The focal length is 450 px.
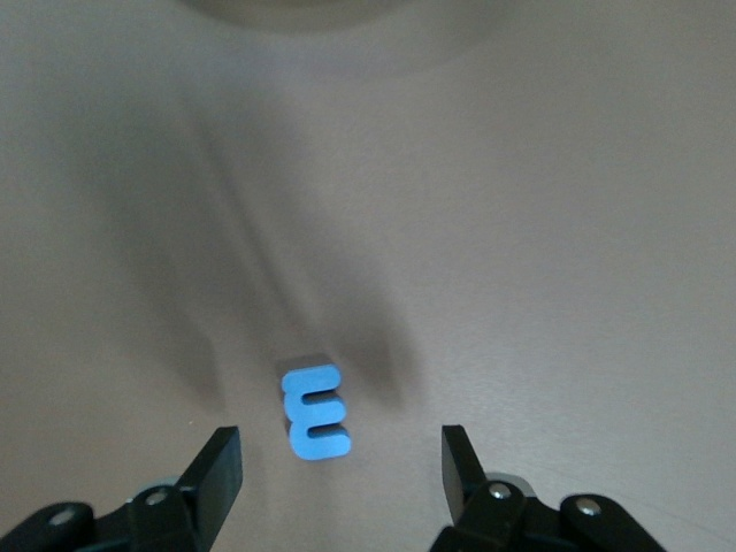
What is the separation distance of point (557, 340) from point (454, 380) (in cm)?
4.9

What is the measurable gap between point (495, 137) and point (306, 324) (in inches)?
4.62

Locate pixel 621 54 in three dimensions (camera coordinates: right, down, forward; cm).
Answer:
(11.5, -10.3, 20.3)

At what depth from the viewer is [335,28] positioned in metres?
0.20

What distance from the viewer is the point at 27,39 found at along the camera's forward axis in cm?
18.9

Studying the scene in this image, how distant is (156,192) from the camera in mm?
189

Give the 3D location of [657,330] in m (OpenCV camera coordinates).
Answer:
(0.129, 0.024, 0.199)

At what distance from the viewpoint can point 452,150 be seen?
0.20 m

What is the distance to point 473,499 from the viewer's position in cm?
10.7

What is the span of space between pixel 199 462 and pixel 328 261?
3.69 inches

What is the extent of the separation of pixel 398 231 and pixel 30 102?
16.6cm

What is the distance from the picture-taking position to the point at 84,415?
7.21 inches

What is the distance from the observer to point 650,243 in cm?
20.0

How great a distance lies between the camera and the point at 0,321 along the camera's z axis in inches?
7.20

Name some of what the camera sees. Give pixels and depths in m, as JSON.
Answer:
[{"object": "small blue letter", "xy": [315, 412], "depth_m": 0.181}]
